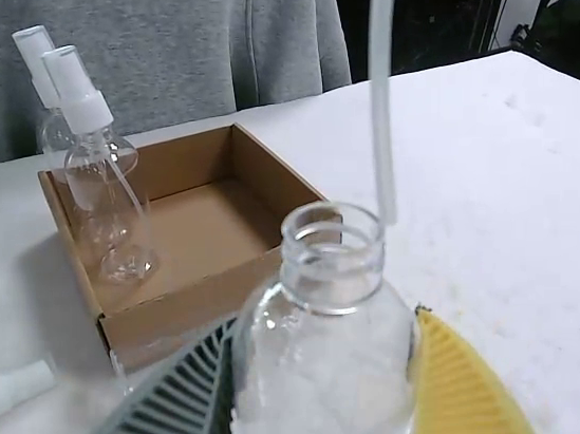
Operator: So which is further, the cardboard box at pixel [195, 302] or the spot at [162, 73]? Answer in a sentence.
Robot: Between the spot at [162, 73] and the cardboard box at pixel [195, 302], the one that lies farther from the camera is the spot at [162, 73].
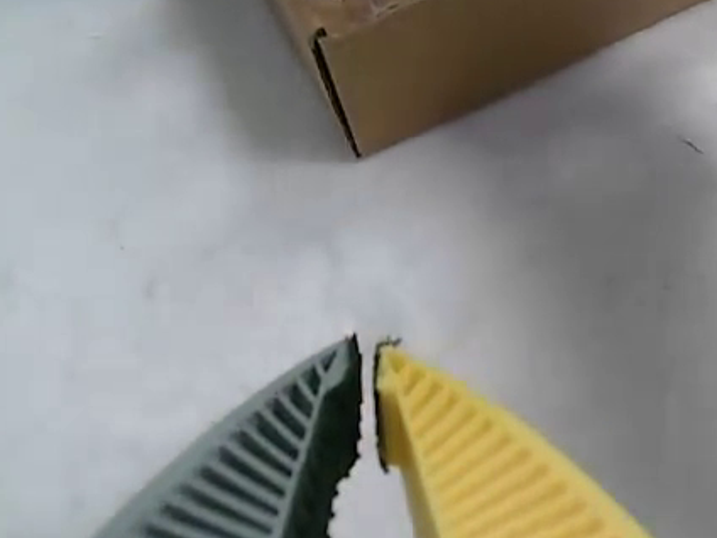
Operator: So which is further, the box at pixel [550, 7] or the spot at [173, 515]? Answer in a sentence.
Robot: Between the spot at [173, 515] and the box at pixel [550, 7], the one that lies farther from the camera is the box at pixel [550, 7].
